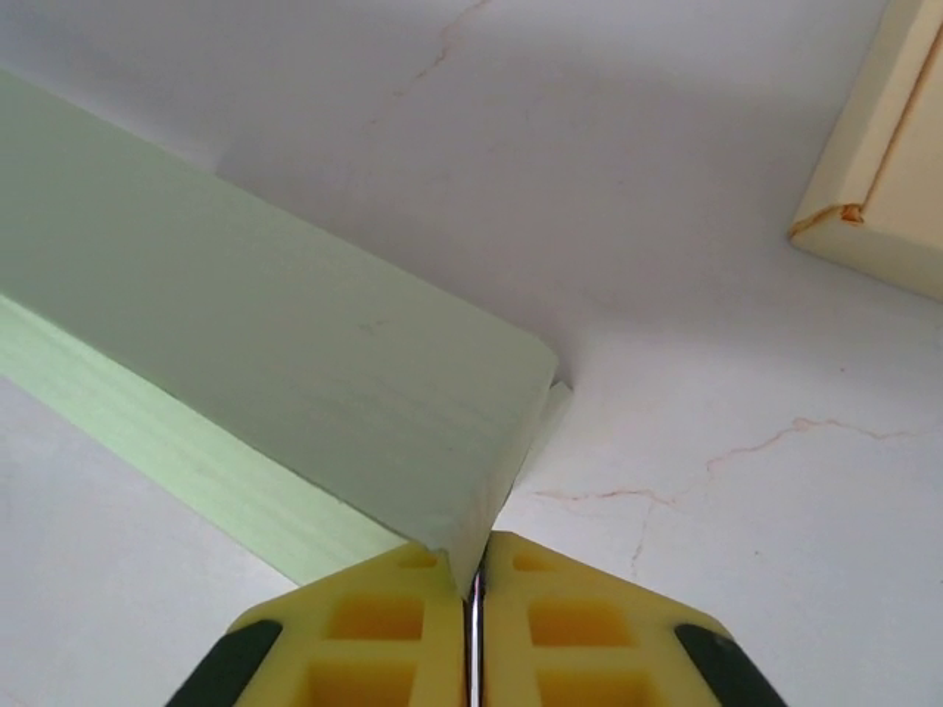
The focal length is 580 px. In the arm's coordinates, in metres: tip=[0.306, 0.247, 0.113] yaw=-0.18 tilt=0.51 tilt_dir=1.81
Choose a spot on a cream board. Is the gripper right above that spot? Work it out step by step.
Cream board: pixel (870, 212)
Spot straight below the gripper: (542, 455)
Gap right in the picture ~ 0.079 m
Gap up in the picture ~ 0.065 m
Picture right, in the arm's axes = (cos(yaw), sin(yaw)) = (cos(-0.18), sin(-0.18)) = (0.984, -0.179)
Picture up, in the arm's axes = (-sin(yaw), cos(yaw)) = (0.179, 0.984)
Move = gap right * picture right + gap up * picture up = 0.079 * (0.984, -0.179) + 0.065 * (0.179, 0.984) = (0.089, 0.050) m
Target = tip + move = (0.306, 0.247) + (0.089, 0.050) = (0.395, 0.297) m
Length of the move = sqrt(0.089**2 + 0.050**2) = 0.102 m
Lined up (within 0.02 m)? 0.102 >= 0.02, so no
